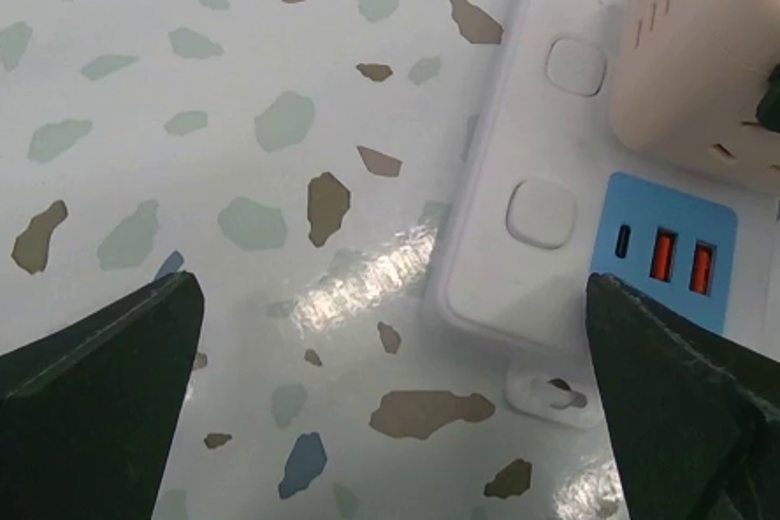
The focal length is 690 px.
Question: Suppose the planner flips the frame vertically. Which side, left or right, holds the square button at (541, 209)?
Answer: right

Question: Pulling a blind down over this picture from the top, which disappears first: the white power strip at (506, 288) or the square button at (541, 209)?
Answer: the square button

Question: Which side of the photo is the square button at (541, 209) on, left or right?
Answer: right

